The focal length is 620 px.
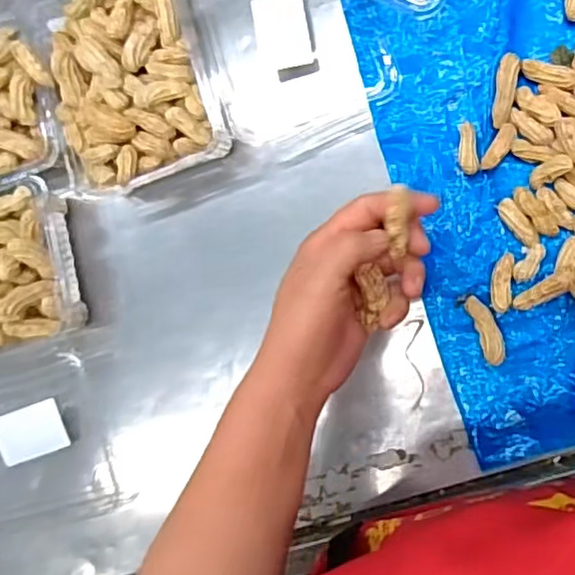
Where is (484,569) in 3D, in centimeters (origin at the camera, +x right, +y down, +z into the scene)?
(7.4, 10.2, 22.7)

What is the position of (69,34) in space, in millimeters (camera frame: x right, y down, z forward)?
(-160, -197, 498)

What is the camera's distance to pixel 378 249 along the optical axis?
13.73 inches

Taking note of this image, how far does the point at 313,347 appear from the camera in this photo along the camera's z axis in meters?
0.34

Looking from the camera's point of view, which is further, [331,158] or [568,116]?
[331,158]

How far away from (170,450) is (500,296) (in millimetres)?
281

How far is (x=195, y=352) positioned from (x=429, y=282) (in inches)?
7.57

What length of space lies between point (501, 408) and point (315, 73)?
11.51 inches

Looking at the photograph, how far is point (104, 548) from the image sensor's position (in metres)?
0.53

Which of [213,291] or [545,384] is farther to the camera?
[213,291]

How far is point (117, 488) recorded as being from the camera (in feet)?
1.74

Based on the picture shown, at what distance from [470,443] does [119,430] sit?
0.904 ft

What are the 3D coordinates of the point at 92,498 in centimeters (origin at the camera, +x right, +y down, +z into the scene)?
(-14.2, 15.9, 54.2)

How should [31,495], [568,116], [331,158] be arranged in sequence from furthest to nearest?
[31,495] > [331,158] > [568,116]

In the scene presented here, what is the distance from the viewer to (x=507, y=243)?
1.384ft

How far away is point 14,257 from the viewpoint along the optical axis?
0.50 m

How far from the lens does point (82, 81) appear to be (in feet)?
1.60

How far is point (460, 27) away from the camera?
1.396ft

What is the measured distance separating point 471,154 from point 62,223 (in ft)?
1.07

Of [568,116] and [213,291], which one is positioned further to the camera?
[213,291]

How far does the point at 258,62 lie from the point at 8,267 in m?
0.24

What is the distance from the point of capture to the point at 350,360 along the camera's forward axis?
1.249 feet

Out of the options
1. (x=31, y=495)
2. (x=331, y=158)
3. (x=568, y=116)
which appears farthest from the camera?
(x=31, y=495)
